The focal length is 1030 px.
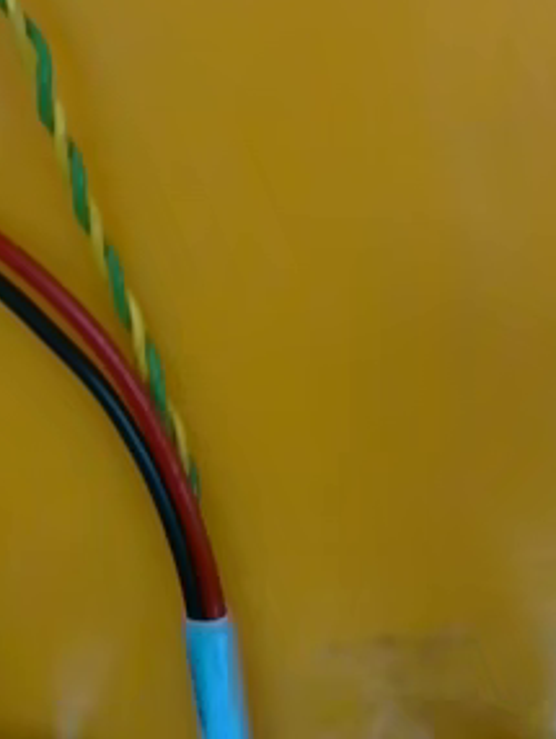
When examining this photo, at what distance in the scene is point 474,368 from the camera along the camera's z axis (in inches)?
3.68

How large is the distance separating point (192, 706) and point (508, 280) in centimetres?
5.4

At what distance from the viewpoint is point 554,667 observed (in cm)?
10.5

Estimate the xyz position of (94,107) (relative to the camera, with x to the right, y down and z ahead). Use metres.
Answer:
(-0.016, -0.022, 0.085)

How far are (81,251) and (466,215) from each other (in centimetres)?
3.4

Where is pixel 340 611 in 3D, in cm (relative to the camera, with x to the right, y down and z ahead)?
(0.6, 2.4, 10.3)

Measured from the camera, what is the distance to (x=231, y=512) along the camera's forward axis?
0.326 ft

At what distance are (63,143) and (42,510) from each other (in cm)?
3.6

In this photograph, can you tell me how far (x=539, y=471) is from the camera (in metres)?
0.097

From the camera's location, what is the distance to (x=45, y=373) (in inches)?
3.72

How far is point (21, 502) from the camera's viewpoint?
3.92 inches

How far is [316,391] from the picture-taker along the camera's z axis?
0.095 m

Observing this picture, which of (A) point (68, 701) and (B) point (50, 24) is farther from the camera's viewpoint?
(A) point (68, 701)

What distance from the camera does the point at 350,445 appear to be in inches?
3.80

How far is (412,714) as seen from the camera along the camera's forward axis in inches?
4.23

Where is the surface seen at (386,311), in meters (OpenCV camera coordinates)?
(0.010, -0.005, 0.092)

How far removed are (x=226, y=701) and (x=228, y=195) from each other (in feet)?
0.166
